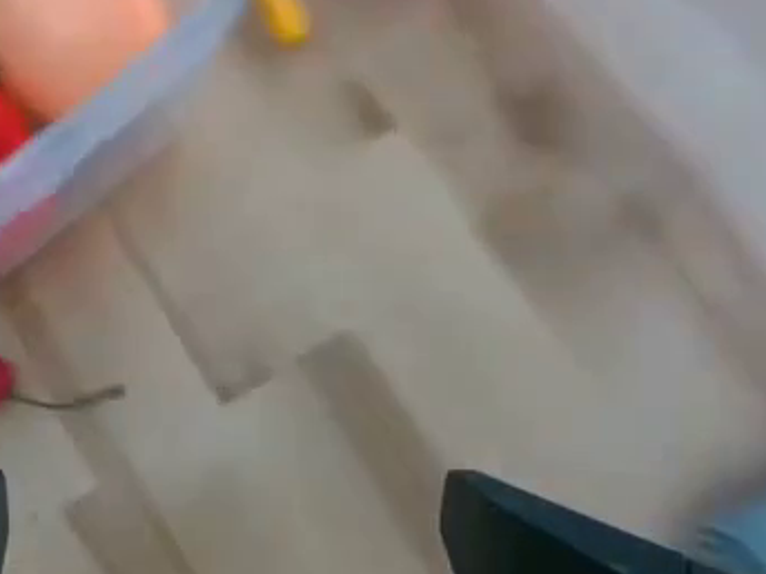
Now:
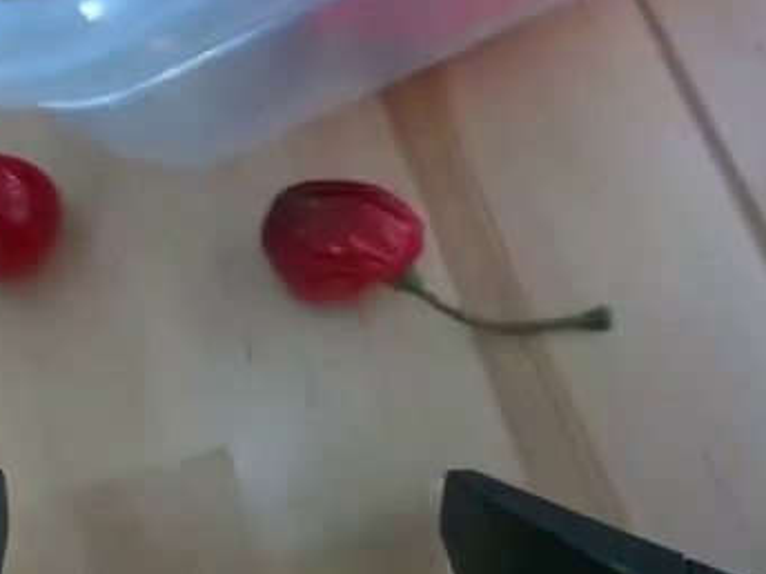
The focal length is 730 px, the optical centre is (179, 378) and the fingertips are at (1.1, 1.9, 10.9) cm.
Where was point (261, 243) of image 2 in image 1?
out of view
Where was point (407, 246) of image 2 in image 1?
[7, 380]
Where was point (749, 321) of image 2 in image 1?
[183, 377]
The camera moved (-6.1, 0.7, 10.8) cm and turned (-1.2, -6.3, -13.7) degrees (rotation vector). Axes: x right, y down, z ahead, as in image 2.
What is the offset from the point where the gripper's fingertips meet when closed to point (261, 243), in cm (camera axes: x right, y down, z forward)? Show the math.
In image 1: out of view, so can't triangulate
Estimated depth ~ 11.8 cm
Right of the camera = (x - centre x) * depth / focal length = (261 - 179) * 11.8 / 730 = 1.3 cm
Down from the camera = (y - centre y) * depth / focal length = (243 - 378) * 11.8 / 730 = -2.2 cm
Offset = (right, down, depth) - fingertips = (1.3, -2.2, 11.8) - (1.1, 1.9, 10.9) = (0.2, -4.1, 0.9) cm
Is that point where the fingertips would close? no
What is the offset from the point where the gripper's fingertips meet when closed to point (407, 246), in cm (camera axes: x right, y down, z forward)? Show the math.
In image 1: (7, 380)
Lens distortion: small
Without the rotation = (7, 380) rotated by (1.2, 6.3, 13.7) degrees = (95, 334)
Parallax in x = 95 - 407 = -312 px
Pixels from centre = 95 - 179 = -84 px
Depth = (focal length * move right - pixels from centre * move ahead) / parallax = (730 * (-6.1) - (-84) * 10.8) / (-312) = (-4453 - (-907.2)) / (-312) = -3545.8 / (-312) = 11.4 cm
Right of the camera = (x - centre x) * depth / focal length = (407 - 179) * 11.4 / 730 = 3.6 cm
Down from the camera = (y - centre y) * depth / focal length = (246 - 378) * 11.4 / 730 = -2.1 cm
Offset = (right, down, depth) - fingertips = (3.6, -2.1, 11.4) - (1.1, 1.9, 10.9) = (2.5, -4.0, 0.5) cm
Is that point where the fingertips would close? no
